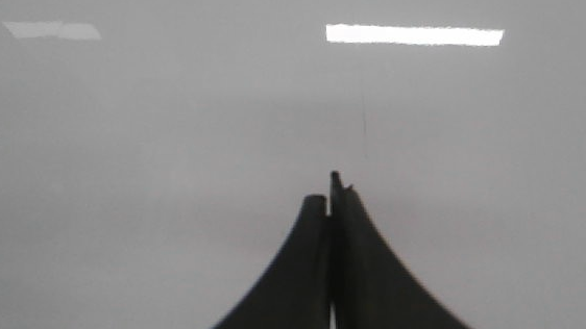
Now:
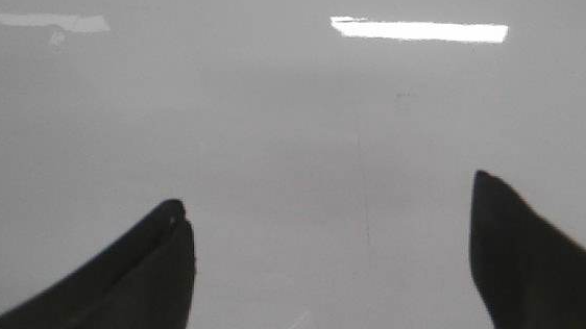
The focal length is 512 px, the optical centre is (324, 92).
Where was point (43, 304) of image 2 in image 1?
on the gripper
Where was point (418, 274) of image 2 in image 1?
[419, 165]
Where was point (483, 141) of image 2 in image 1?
[489, 12]
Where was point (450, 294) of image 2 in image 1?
[455, 187]
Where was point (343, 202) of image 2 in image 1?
[335, 88]
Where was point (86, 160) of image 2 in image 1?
[49, 50]
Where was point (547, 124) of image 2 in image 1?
out of view
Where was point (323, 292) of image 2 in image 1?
[314, 189]
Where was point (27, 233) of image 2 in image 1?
out of view
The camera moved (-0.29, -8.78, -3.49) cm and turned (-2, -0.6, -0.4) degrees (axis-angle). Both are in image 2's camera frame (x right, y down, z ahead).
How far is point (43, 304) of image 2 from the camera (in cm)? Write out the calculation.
Match in image 1: it moves with the camera, so can't triangulate
Depth ≈ 7.4 cm
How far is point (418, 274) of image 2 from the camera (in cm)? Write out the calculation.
Match in image 1: (419, 165)
Lens distortion: small
Without the rotation = (419, 165) rotated by (2, 0.6, 0.4) degrees = (424, 148)
Disparity in y = 148 - 274 = -126 px
Pixels from centre = 148 - 92 = 56 px
Depth = (focal length × move down - pixels from centre × move ahead) / disparity = (512 × (-8.78) - 56 × (-3.49)) / (-126) = (-4495.36 - (-195.44)) / (-126) = -4299.92 / (-126) = 34.1 cm
